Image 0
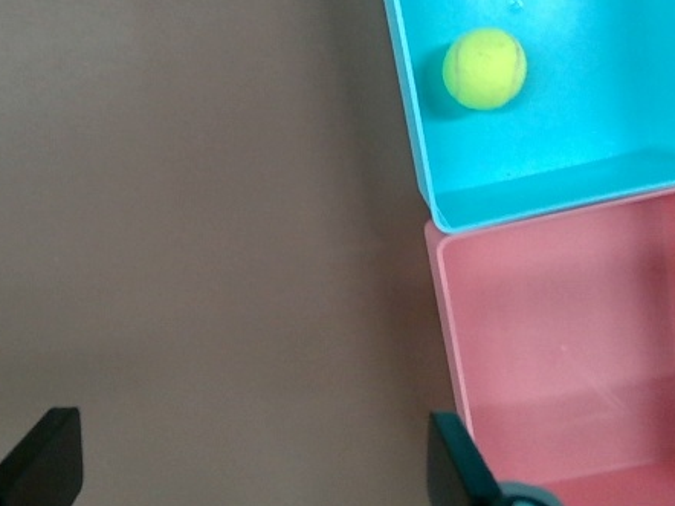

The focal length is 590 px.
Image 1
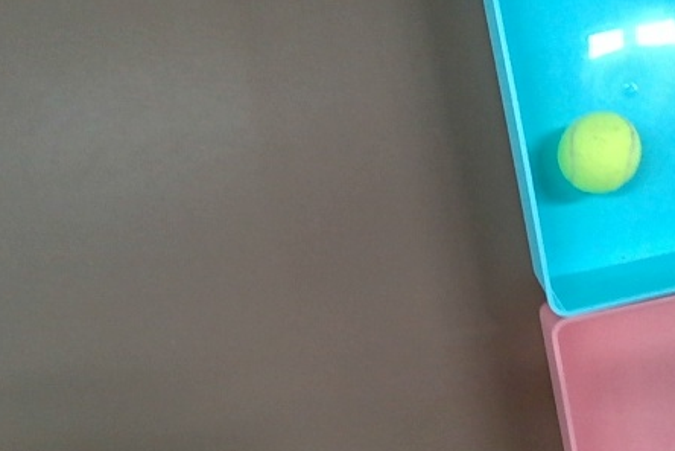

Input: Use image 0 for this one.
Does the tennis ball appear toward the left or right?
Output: Right.
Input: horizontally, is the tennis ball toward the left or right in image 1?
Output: Right.
